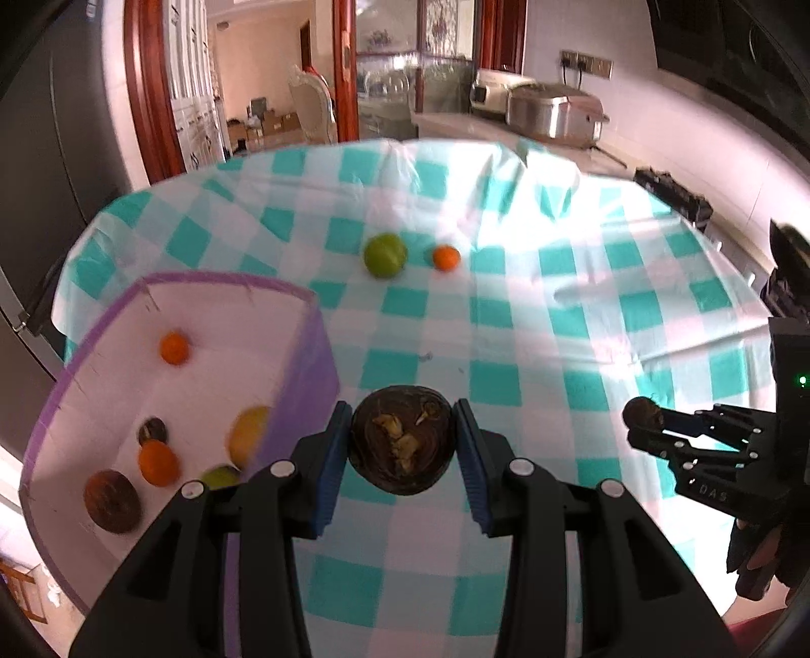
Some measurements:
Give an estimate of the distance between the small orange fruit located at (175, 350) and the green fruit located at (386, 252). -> 0.302 meters
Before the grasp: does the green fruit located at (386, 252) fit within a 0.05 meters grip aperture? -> no
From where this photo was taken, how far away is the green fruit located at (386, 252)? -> 0.411 meters
